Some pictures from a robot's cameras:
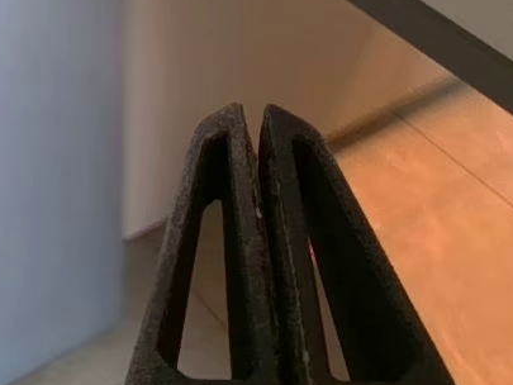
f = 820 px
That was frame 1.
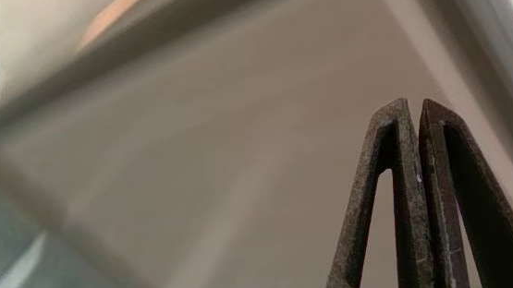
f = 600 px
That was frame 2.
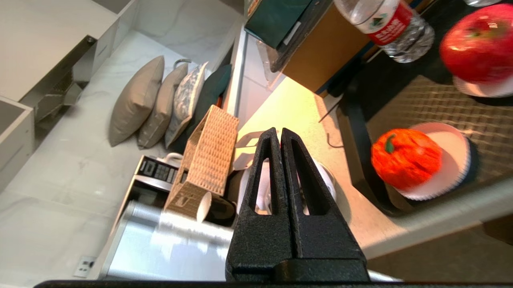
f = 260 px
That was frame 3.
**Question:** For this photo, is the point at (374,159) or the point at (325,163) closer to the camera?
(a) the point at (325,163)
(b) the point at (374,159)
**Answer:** b

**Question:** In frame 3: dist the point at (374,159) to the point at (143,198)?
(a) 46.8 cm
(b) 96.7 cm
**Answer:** b

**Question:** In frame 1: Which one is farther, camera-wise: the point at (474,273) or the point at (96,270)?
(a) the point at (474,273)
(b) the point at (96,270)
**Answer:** a

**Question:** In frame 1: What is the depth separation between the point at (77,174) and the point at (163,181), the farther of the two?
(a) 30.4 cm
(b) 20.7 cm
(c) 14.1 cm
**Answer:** b

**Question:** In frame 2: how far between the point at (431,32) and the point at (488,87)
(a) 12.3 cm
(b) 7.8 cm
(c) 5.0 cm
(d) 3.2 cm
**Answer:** c

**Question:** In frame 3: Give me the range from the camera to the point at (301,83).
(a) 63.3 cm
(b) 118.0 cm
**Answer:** a

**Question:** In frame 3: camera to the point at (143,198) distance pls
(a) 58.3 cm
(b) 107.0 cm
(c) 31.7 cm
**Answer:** b

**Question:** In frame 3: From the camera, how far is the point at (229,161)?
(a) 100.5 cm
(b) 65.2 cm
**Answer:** a

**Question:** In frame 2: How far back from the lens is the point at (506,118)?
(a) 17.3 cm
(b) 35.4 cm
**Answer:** b

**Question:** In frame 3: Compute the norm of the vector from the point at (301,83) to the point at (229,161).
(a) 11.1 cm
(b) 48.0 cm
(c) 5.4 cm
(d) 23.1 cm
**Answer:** b

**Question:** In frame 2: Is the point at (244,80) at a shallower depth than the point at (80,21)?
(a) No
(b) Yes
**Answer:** b

